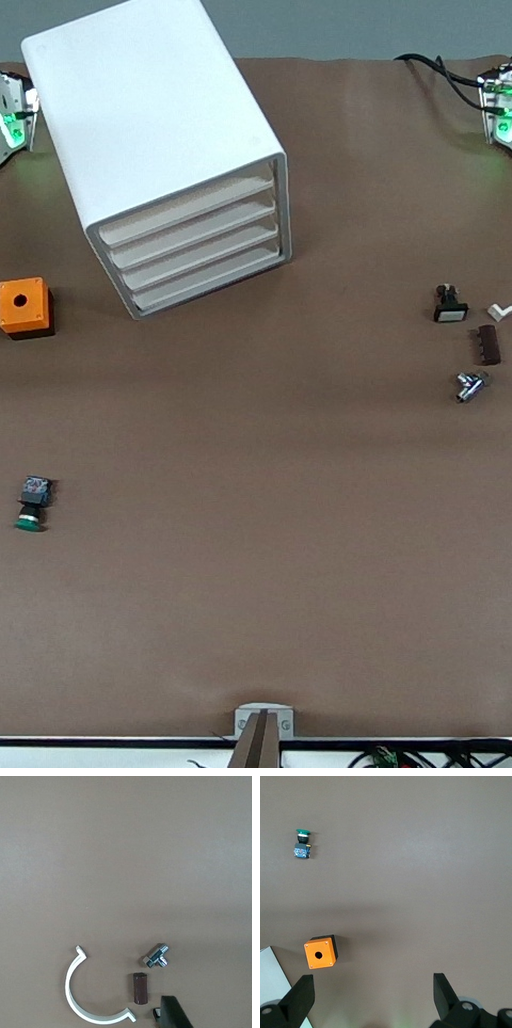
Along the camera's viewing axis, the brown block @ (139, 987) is 62cm out.
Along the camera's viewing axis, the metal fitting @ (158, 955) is 62cm out.
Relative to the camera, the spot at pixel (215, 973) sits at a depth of 66cm.
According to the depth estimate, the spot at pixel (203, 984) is 66cm from the camera.
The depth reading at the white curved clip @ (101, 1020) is 61cm.
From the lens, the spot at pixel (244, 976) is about 67cm away.
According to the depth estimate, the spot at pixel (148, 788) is 61cm from the camera.
